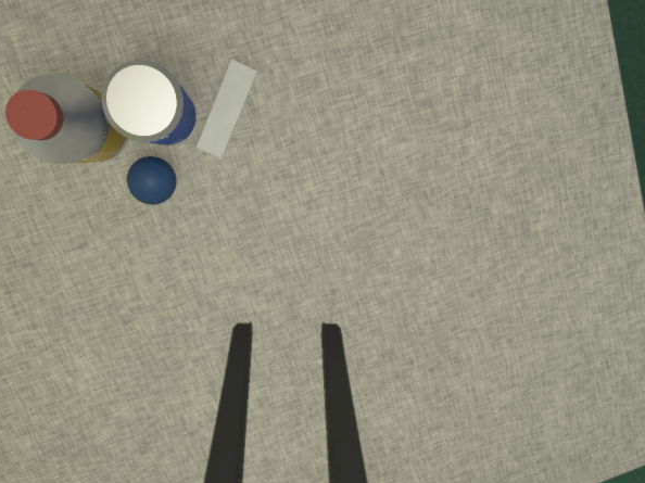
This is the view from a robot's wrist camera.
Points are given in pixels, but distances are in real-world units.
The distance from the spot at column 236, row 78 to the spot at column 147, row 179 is 11.8 centimetres.
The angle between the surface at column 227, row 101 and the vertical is 90 deg.
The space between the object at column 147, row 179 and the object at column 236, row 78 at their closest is 2.8 centimetres.
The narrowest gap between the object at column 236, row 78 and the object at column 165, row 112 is 0.9 centimetres.
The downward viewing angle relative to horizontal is 77 deg.
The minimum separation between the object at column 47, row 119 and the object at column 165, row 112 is 0.7 centimetres.
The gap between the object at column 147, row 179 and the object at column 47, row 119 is 1.7 centimetres.
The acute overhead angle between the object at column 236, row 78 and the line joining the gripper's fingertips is 67 deg.
